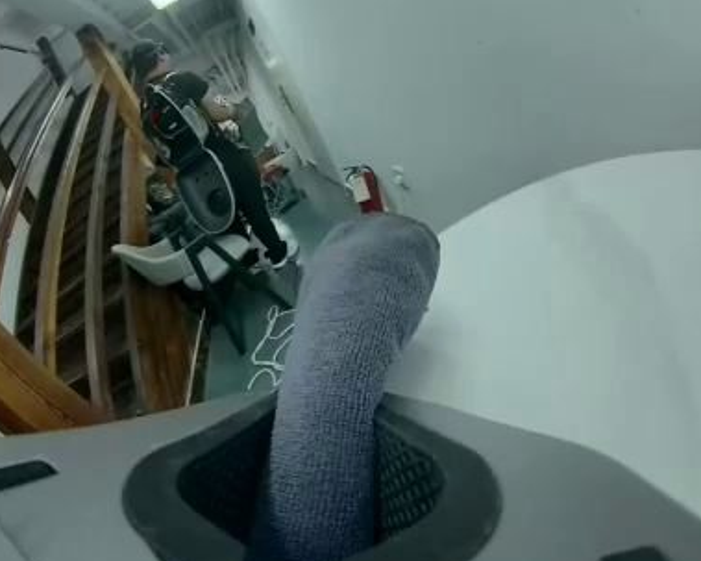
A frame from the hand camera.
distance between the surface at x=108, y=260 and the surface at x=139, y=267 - 29.4 centimetres
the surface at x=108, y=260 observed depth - 111.4 centimetres
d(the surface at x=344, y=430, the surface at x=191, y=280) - 137.8 centimetres
